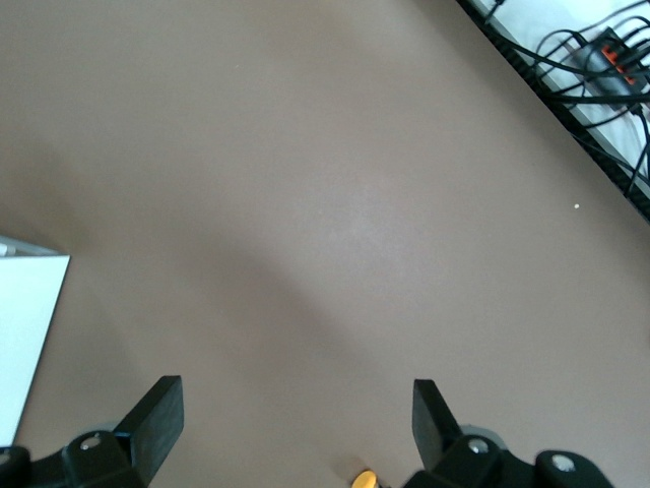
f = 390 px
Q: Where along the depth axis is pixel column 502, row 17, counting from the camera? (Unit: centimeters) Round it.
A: I'd estimate 51 cm.
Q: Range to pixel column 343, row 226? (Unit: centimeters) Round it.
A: The depth is 51 cm.
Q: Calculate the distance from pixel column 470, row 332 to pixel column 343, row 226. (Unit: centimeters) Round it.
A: Roughly 22 cm.
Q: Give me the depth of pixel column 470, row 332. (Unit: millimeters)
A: Maybe 519 mm.
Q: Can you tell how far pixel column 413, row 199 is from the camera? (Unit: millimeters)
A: Roughly 516 mm.
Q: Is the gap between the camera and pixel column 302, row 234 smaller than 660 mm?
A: yep
